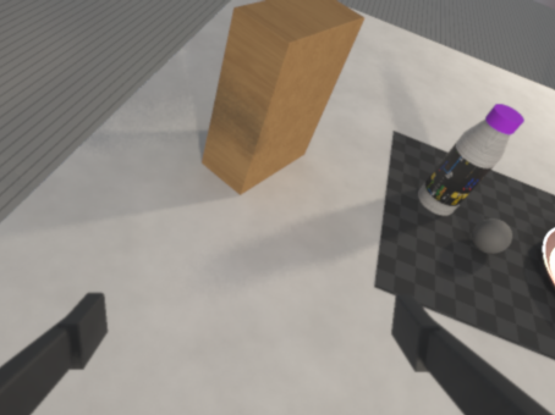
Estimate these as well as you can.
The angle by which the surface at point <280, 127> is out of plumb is 0°.
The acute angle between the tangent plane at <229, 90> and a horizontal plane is 90°.
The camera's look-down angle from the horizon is 44°.
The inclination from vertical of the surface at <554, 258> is 87°.
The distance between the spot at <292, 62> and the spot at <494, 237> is 27.1 cm.
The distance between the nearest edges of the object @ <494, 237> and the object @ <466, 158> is 2.9 cm.
